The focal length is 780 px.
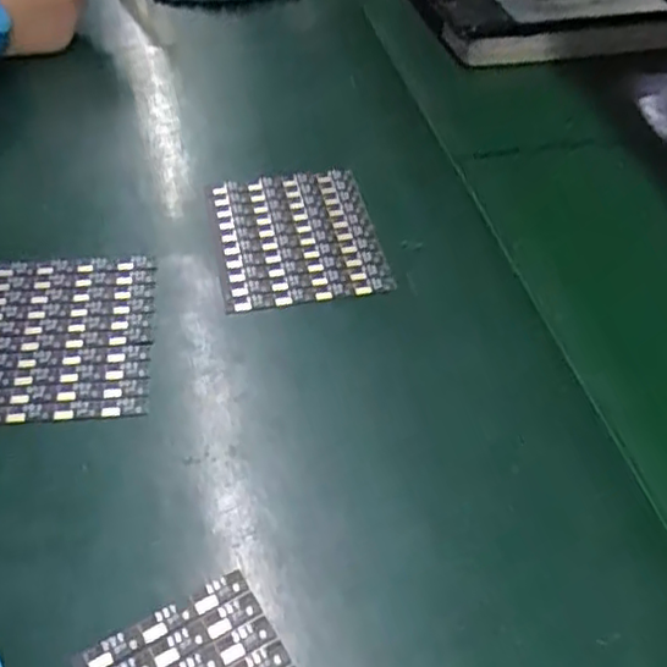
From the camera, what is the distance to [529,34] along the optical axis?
1.814ft

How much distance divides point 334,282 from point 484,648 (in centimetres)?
18.8

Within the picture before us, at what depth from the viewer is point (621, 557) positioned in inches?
11.81

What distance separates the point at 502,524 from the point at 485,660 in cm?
5.6

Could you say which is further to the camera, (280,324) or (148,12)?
(148,12)

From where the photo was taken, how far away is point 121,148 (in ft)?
1.488

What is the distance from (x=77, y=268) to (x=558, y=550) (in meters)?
0.259

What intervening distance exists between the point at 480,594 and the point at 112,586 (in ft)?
0.437

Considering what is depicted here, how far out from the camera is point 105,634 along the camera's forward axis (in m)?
0.266

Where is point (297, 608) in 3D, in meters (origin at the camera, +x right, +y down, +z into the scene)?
(-0.013, 0.099, 0.277)

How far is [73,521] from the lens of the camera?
0.290 m

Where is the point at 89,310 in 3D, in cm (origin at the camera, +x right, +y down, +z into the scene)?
(-11.6, -1.1, 36.9)

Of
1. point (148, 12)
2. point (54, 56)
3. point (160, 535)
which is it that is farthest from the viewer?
point (148, 12)

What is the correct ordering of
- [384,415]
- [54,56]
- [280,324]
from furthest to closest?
[54,56]
[280,324]
[384,415]

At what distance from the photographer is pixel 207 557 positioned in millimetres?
285

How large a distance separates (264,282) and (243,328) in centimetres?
3.1

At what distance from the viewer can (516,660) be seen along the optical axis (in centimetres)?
26.7

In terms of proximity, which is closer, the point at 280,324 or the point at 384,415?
the point at 384,415

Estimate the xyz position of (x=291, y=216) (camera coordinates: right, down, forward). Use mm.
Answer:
(-23, -63, 425)

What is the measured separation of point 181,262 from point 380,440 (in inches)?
5.69

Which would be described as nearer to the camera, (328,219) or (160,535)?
(160,535)

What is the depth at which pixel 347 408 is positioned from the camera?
0.333 meters

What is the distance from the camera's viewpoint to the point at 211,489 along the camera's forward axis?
30.2 centimetres
